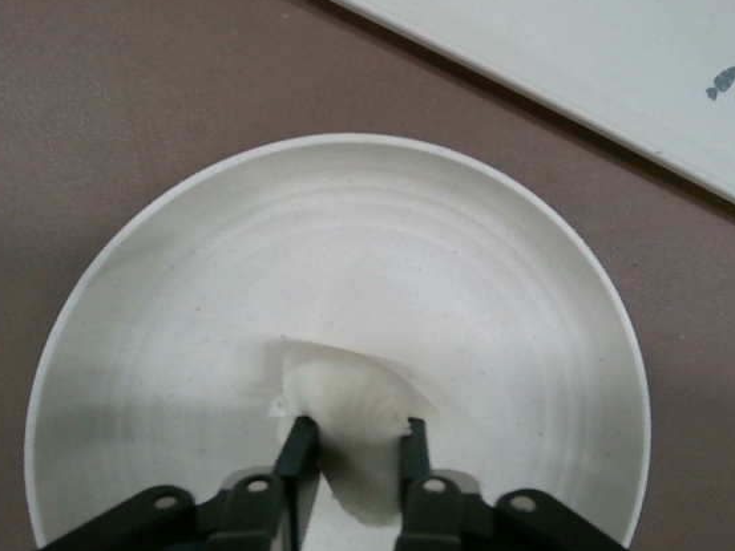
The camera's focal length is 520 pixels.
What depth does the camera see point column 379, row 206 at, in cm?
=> 17.7
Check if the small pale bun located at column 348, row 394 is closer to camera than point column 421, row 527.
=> No
